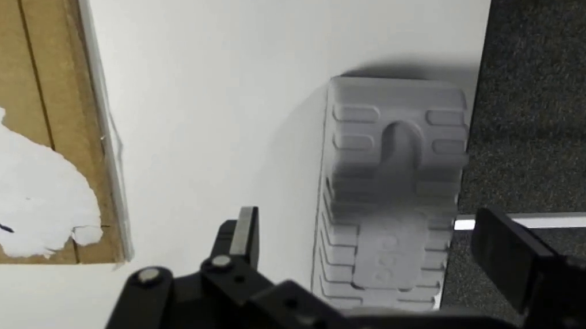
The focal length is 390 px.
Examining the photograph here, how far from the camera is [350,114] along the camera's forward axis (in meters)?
0.159

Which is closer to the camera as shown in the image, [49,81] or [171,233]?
[49,81]

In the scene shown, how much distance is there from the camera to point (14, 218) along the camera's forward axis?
22.5cm

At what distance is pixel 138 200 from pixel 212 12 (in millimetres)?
111

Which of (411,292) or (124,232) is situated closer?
(411,292)

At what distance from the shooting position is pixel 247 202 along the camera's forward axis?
223mm

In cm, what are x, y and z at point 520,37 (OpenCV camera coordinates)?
(51.6, -29.0, 90.9)

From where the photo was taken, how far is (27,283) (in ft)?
0.800

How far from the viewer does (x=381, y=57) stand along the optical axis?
0.641 ft

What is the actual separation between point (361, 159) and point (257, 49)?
0.260ft

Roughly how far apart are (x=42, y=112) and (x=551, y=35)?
1040mm

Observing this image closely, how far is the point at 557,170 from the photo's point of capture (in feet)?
3.358

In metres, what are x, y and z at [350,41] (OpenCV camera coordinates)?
(0.028, -0.060, 0.193)

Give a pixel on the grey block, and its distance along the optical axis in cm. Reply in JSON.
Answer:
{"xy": [395, 197], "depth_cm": 16.2}

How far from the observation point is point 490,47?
36.09 inches

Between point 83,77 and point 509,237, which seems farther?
point 83,77

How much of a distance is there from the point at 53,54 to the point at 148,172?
73mm

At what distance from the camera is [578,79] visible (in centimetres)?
94.2
